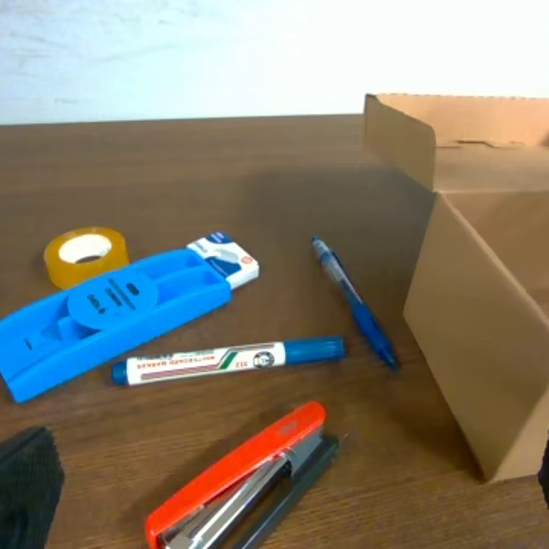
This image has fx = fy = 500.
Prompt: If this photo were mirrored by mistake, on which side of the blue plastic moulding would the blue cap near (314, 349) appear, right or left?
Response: left

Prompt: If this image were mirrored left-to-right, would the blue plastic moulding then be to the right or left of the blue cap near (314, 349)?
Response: right

